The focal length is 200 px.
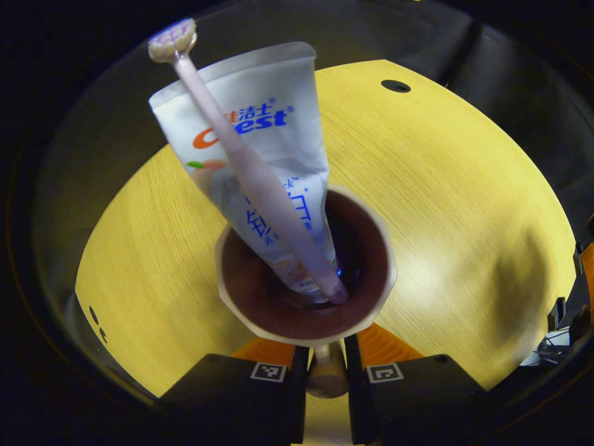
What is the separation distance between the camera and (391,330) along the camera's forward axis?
15.3cm

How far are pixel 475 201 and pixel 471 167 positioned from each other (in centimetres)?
6.4

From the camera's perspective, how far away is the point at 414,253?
6.75 inches

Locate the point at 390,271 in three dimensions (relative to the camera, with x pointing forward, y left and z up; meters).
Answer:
(0.070, -0.036, -0.022)

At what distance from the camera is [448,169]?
0.192 metres

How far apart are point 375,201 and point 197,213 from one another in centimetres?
20.2

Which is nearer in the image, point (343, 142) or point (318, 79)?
point (343, 142)

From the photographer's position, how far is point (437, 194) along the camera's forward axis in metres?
0.185

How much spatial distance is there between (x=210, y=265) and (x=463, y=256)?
0.283m

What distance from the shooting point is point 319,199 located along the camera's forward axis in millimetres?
71

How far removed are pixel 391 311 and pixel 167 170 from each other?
354 millimetres

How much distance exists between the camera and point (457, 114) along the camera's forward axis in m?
0.219

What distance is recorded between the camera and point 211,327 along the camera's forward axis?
7.00 inches

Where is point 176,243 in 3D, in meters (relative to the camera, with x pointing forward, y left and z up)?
(0.209, 0.150, -0.026)

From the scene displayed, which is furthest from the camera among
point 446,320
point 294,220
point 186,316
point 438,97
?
point 438,97

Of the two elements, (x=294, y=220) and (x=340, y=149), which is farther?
(x=340, y=149)

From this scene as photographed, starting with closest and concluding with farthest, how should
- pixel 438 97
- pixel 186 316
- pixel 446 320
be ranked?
pixel 446 320, pixel 186 316, pixel 438 97

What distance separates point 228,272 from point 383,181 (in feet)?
0.607

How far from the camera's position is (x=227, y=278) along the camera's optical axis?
0.076 m

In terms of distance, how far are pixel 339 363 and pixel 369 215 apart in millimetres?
80

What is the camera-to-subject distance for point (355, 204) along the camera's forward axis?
0.265ft

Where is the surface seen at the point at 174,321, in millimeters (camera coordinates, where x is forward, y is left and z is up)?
(184, 160, -135)

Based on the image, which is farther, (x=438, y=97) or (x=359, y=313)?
(x=438, y=97)
